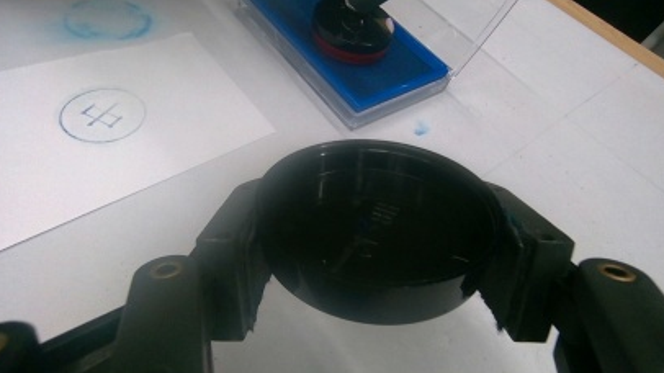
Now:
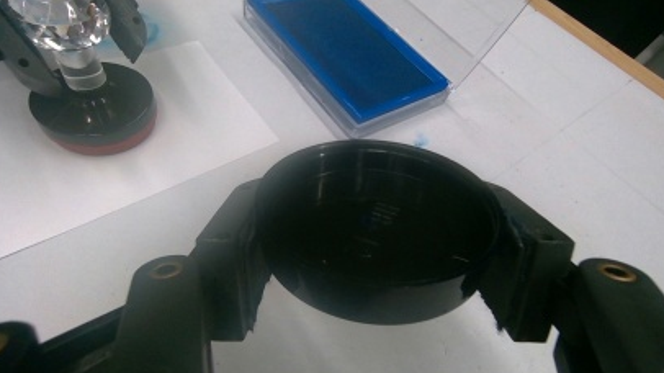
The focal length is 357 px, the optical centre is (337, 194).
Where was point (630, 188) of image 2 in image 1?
[637, 174]
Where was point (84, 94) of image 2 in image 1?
moved
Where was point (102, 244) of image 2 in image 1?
[97, 239]
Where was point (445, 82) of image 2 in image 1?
[445, 69]
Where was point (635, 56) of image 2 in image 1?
[640, 41]
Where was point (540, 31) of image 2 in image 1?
[542, 16]
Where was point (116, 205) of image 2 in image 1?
[111, 199]
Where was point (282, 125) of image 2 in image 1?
[279, 115]
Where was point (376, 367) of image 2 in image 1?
[379, 359]
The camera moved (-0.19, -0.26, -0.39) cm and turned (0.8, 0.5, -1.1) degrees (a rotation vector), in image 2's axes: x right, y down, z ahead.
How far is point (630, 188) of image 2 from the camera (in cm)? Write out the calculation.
In image 1: (637, 174)
Lens distortion: small
Without the rotation = (637, 174) rotated by (-0.8, -0.5, 1.1) degrees = (632, 185)
Disparity in y = 185 - 188 = -3 px, too small to triangulate
Depth ≈ 25.0 cm
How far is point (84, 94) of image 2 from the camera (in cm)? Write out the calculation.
In image 1: it moved, so can't triangulate
Depth ≈ 16.2 cm
